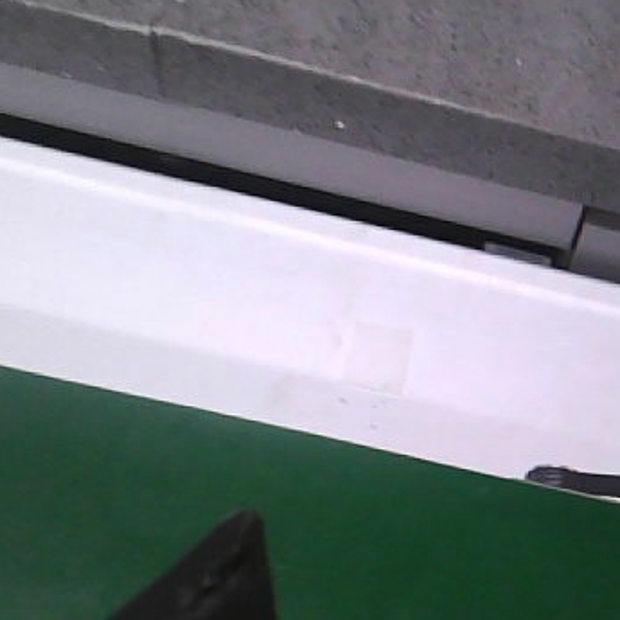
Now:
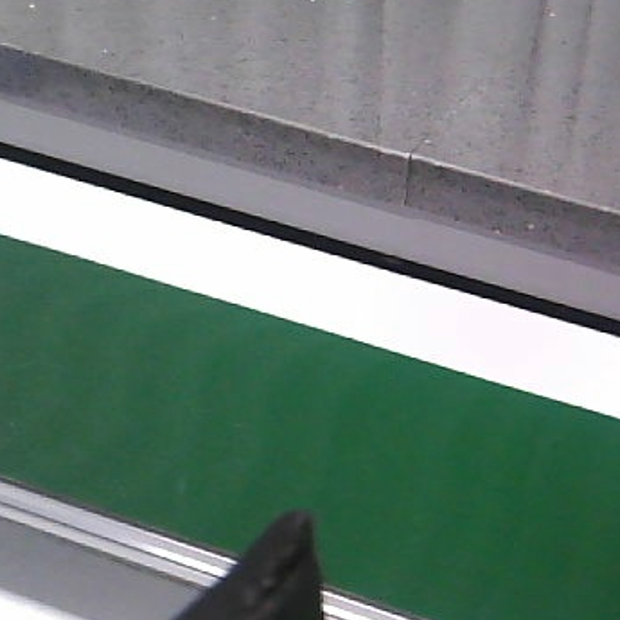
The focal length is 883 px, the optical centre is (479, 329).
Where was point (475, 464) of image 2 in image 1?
hidden
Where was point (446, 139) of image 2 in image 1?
out of view
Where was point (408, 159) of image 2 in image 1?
[150, 35]
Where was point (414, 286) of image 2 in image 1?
[197, 201]
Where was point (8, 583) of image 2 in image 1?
out of view
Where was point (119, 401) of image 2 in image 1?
out of view
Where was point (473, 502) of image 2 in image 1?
out of view
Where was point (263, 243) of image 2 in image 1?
out of view
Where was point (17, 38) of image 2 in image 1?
out of view
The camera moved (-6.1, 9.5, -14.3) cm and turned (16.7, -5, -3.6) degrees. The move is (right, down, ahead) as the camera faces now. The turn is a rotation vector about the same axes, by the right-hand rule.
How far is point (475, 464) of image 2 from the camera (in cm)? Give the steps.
In image 1: hidden, so can't triangulate
Depth ≈ 39.7 cm
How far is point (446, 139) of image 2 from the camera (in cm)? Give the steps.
In image 1: out of view, so can't triangulate
Depth ≈ 61.4 cm
